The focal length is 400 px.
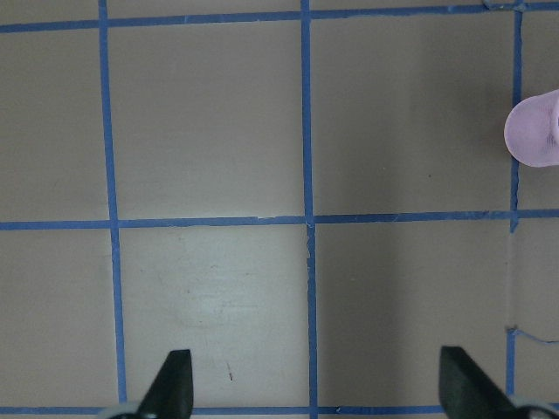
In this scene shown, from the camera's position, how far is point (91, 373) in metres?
0.519

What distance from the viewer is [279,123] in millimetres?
487

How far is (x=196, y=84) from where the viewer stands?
48.7cm

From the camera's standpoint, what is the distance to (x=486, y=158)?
1.573 feet

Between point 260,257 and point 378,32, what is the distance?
0.302 m

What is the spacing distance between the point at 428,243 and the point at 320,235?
0.130 metres

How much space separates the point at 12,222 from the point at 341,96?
43.7 centimetres

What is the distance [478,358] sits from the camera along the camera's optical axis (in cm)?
49.7

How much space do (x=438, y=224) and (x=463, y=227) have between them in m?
0.030

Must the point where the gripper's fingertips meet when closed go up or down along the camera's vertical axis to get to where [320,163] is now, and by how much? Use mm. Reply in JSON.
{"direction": "up", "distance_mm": 115}

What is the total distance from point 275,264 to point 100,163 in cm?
24.9

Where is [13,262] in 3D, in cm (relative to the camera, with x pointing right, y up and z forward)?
(-34.0, -6.5, 51.3)

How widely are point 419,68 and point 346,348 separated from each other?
349mm

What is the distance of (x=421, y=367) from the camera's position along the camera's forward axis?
1.642 feet

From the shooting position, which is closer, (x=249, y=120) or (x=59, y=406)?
(x=249, y=120)

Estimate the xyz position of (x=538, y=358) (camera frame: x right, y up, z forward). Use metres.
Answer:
(0.314, -0.180, 0.494)

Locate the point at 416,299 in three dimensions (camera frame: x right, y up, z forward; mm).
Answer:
(164, -109, 495)

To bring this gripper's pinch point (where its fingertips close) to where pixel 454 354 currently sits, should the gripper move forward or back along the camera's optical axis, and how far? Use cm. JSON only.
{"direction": "back", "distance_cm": 2.4}

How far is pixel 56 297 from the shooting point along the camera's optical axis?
0.514 metres

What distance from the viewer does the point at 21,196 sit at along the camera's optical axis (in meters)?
0.506

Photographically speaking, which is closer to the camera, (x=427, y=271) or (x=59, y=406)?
(x=427, y=271)

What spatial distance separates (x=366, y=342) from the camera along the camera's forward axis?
502mm

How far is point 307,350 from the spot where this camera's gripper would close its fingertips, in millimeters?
365

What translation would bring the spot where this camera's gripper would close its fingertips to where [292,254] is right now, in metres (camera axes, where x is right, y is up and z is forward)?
(0.000, 0.004, 0.337)
